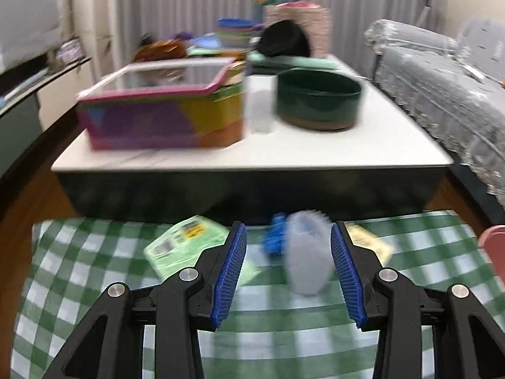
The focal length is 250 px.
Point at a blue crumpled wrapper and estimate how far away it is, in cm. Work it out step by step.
Pixel: (274, 241)
Endpoints: (270, 257), (278, 213)
Apparent span = √((278 − 270)² + (257 − 213)²) = 45 px
Physical span ≈ 5.6 cm
Distance = focal length × physical span ÷ apparent span = 250 × 5.6 ÷ 45 = 31.1 cm
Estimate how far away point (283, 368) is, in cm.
18.3
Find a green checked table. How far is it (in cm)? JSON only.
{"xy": [248, 354], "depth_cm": 19.3}
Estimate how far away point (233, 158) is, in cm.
28.7
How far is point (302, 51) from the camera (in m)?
0.631
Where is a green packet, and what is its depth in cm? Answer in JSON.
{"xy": [190, 245], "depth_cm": 26.8}
